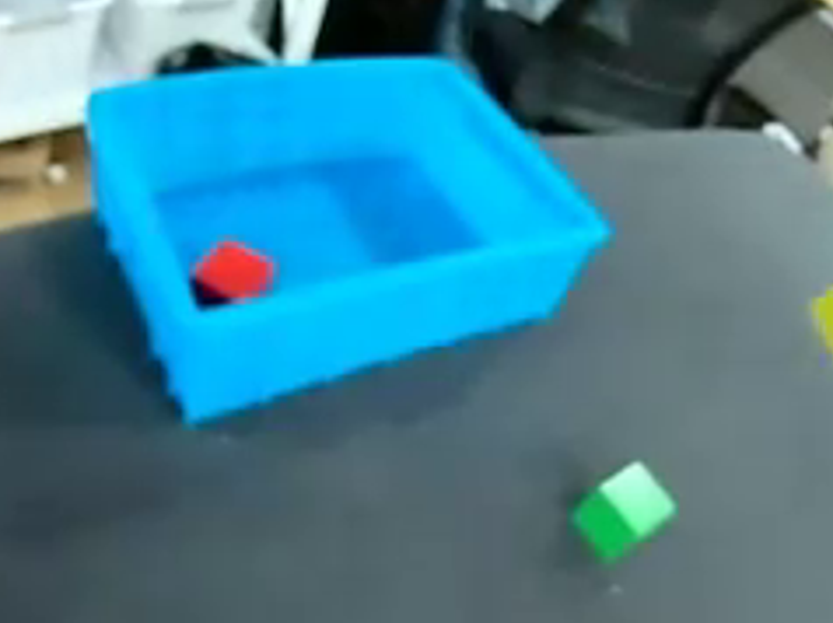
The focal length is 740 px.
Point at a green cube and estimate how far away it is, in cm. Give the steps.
Pixel: (631, 505)
Opposite edges: (585, 539), (661, 483)
Size in the image = sqrt((661 - 585)^2 + (539 - 483)^2) = 94 px
True size ≈ 4.4 cm
Depth = focal length * true size / size in the image = 740 * 4.4 / 94 = 34.6 cm
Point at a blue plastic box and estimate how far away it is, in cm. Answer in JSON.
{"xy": [421, 225], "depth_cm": 43.2}
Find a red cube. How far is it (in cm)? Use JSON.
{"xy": [232, 271], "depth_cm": 31.9}
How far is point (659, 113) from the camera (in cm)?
137.8
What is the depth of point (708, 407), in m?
0.437
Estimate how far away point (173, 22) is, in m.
1.196
